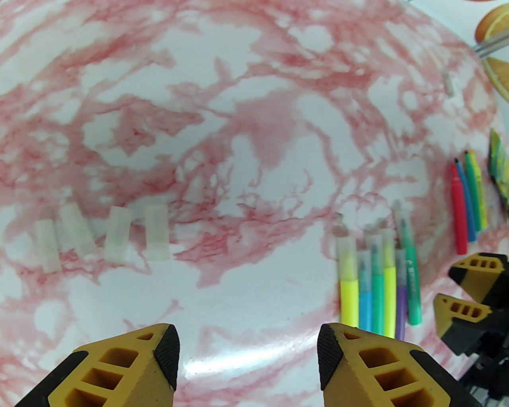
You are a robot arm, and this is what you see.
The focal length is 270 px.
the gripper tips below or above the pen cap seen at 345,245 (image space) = below
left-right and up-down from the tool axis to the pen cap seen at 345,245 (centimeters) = right: 8.8; down: 3.9
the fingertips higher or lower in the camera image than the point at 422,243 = lower
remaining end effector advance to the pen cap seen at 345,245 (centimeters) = 10.3
